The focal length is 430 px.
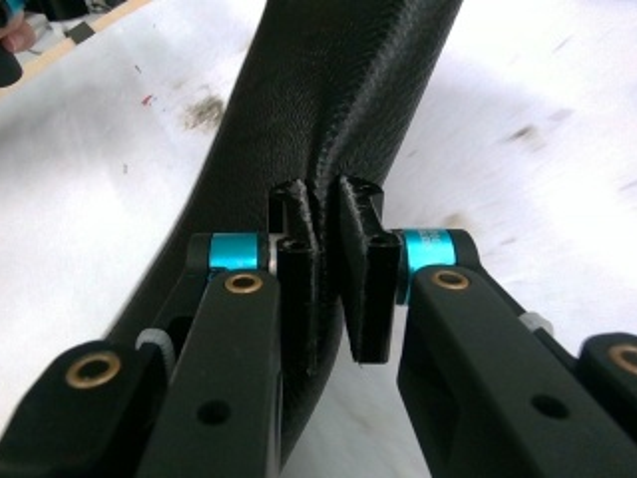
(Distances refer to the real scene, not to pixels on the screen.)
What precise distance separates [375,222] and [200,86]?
0.198m

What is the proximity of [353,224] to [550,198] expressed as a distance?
0.313 feet

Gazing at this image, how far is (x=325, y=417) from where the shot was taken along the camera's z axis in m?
0.132

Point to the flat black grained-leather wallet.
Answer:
(331, 110)

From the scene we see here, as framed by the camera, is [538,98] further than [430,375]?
Yes

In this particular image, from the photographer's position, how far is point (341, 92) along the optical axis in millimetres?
111

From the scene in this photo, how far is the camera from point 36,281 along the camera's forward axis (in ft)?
0.641

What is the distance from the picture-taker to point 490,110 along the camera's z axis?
0.186 m

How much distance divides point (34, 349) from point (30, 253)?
5.8 centimetres

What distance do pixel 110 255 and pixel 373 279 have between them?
0.150 meters

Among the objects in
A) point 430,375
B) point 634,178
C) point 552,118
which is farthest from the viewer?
point 552,118

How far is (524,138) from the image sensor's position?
0.570ft

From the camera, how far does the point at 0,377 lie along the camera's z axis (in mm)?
169

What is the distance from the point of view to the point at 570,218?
151 millimetres

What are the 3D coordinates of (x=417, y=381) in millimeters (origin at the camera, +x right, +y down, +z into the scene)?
(18, 26, 80)

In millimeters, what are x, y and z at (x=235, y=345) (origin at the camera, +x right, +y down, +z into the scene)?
(-12, 15, 60)

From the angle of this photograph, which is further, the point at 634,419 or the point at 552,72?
the point at 552,72

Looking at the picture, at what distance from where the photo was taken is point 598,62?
187mm
